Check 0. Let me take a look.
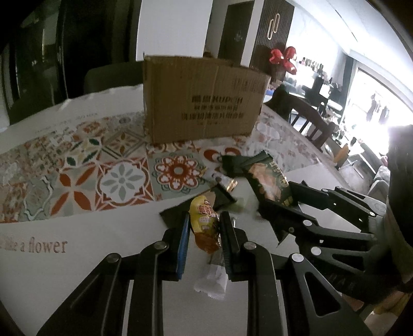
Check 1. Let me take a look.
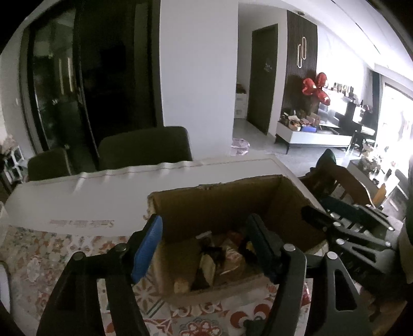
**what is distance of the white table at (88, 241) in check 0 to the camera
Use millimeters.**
144

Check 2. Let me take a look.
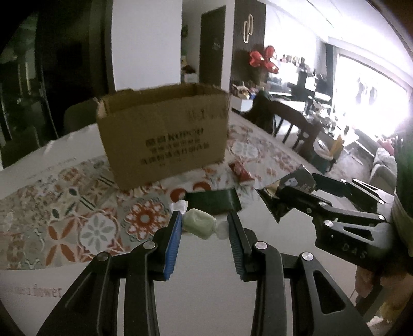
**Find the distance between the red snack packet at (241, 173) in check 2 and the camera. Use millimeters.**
301

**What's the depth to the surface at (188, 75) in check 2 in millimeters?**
3020

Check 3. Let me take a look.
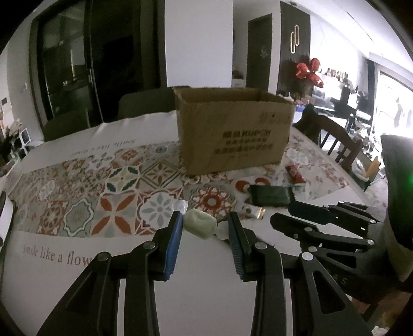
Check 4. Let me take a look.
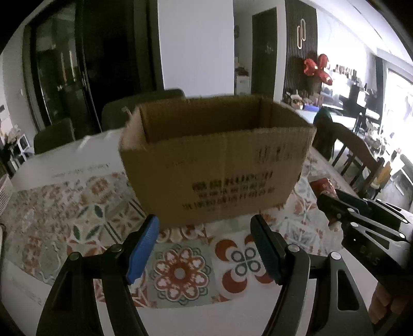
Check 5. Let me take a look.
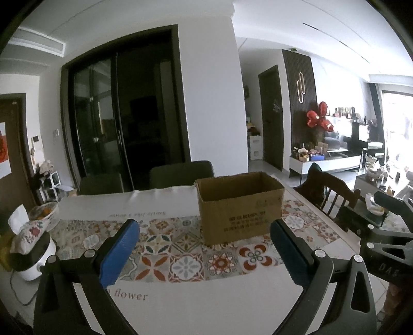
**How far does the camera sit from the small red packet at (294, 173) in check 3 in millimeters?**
310

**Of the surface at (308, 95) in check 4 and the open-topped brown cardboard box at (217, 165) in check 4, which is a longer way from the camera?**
surface at (308, 95) in check 4

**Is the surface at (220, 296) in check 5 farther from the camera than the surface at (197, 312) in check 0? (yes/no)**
Yes

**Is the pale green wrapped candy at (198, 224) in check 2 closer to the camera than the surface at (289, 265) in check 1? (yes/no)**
No

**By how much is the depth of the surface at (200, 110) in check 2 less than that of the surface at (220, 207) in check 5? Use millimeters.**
135

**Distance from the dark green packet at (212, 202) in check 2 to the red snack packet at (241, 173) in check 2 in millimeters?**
88

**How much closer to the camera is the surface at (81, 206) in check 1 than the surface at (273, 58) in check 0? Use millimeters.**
1514

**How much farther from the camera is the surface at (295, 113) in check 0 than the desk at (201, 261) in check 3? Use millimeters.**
425

